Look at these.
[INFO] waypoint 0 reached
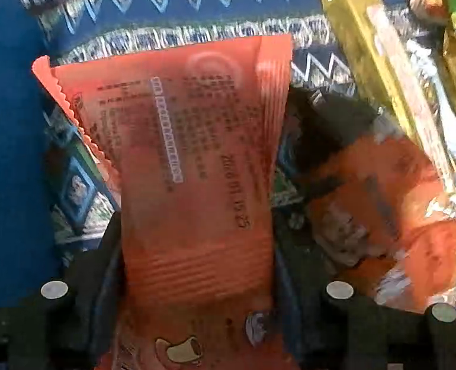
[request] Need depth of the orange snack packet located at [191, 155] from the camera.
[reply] 10.1 cm.
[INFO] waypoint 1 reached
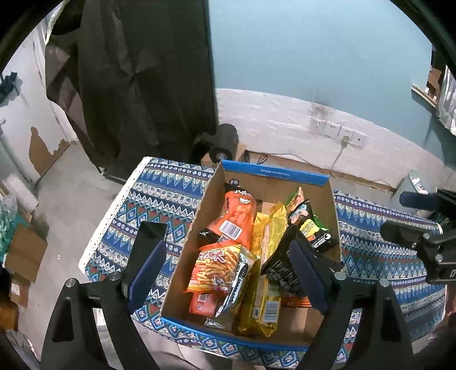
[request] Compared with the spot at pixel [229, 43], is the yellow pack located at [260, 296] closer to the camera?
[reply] Yes.
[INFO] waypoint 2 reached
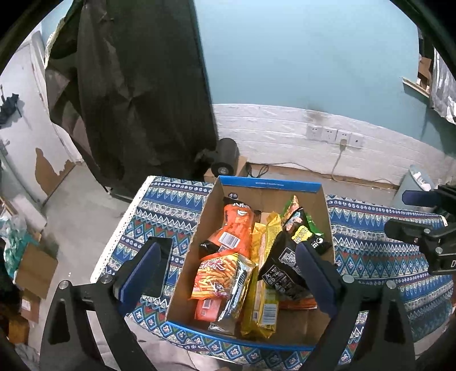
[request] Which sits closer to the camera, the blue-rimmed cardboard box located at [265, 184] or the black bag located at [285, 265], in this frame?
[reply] The black bag.
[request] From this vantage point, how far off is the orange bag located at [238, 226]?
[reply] 31.7 cm.
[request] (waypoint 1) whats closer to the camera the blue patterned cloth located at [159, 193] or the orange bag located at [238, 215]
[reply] The orange bag.
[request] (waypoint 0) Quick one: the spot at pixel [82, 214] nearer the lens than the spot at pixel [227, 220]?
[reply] No.
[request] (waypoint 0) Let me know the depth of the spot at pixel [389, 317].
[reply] 7.7 cm.
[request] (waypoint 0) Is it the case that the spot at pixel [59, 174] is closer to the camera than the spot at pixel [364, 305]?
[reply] No.
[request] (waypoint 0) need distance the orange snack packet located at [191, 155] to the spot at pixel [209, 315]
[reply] 4.5 cm.
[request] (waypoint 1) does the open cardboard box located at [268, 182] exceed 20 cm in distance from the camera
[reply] Yes.
